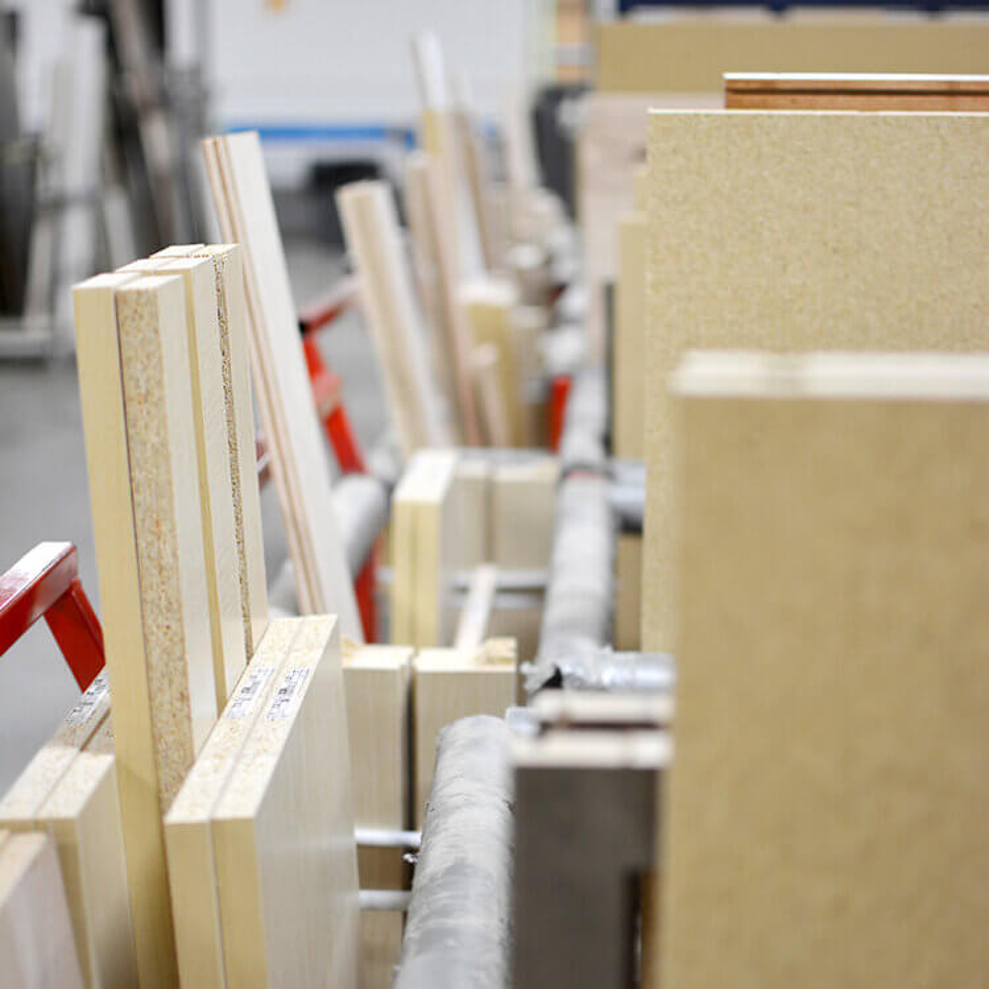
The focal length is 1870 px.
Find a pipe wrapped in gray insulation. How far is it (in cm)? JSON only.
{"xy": [576, 579], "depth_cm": 261.0}
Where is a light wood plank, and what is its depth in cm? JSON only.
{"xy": [282, 381], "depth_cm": 242.7}
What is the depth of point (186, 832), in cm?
175.0
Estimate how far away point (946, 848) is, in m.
1.516
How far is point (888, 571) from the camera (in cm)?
148.1
